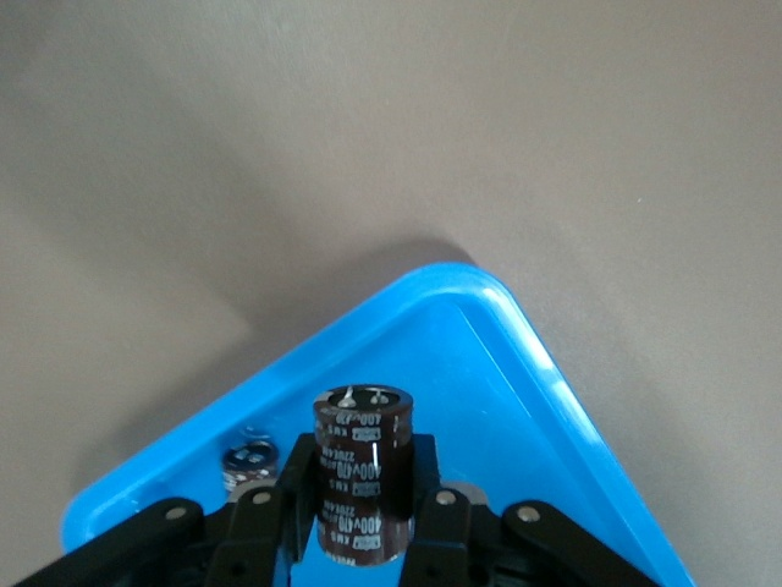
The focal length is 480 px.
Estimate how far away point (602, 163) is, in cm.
23.0
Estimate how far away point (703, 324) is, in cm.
25.1
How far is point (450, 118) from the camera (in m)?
0.223
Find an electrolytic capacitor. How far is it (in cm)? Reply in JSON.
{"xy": [363, 470], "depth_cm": 12.7}
